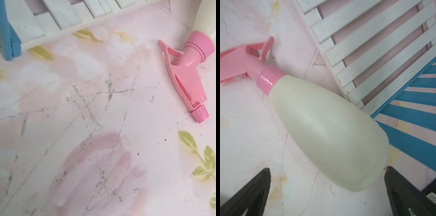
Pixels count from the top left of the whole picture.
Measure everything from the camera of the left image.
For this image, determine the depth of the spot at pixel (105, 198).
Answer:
approx. 0.212 m
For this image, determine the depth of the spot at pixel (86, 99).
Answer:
approx. 0.233 m
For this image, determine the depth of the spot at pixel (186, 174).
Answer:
approx. 0.231 m
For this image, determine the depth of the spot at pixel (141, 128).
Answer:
approx. 0.235 m
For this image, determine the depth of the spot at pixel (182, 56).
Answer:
approx. 0.247 m
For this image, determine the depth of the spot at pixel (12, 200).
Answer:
approx. 0.202 m
